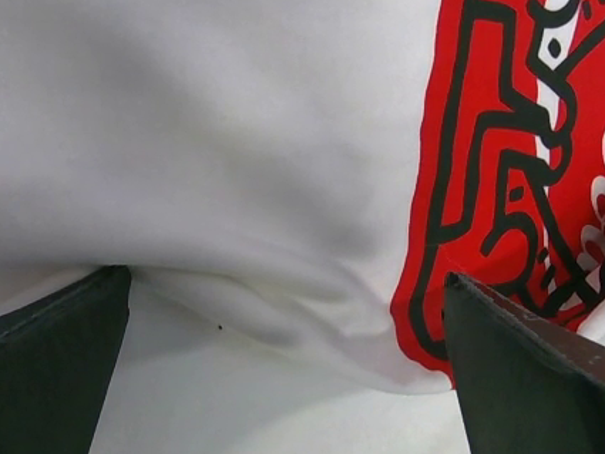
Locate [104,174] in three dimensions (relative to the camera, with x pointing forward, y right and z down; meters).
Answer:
(0.143, -0.051, -0.014)

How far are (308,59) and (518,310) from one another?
96 millimetres

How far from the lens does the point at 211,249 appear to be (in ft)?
0.52

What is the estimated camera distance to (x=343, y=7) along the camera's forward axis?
169 mm

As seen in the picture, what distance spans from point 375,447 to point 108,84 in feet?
0.57

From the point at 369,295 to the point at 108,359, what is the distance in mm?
95

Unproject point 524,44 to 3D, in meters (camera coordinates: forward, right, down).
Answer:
(0.216, 0.087, -0.072)

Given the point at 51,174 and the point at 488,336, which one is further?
the point at 51,174

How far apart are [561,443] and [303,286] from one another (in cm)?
10.7

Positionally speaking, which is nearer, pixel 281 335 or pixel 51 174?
pixel 51 174

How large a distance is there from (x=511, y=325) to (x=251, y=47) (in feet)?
0.33

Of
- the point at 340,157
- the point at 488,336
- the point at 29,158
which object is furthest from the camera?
the point at 340,157

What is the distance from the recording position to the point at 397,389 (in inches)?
8.29

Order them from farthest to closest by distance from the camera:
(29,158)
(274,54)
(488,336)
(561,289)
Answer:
(561,289) → (274,54) → (29,158) → (488,336)

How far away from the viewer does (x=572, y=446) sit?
0.08m

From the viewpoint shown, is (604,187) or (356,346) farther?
(604,187)

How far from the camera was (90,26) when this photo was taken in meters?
0.13

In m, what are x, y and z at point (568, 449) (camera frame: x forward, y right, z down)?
(0.078, 0.037, 0.031)

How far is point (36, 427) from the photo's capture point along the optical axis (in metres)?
0.10

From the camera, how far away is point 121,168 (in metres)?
0.14

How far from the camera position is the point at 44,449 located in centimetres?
10.6

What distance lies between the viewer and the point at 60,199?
0.454 ft

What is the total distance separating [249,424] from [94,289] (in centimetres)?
8.5
